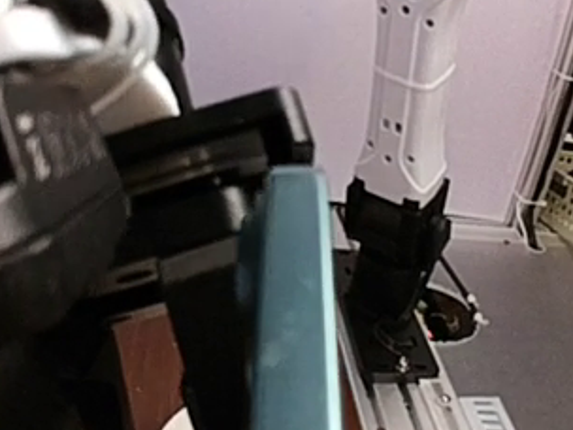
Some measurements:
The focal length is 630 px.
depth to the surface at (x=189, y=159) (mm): 124
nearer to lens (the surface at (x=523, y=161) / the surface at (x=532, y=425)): surface at (x=532, y=425)
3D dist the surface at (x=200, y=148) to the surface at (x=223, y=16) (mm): 580
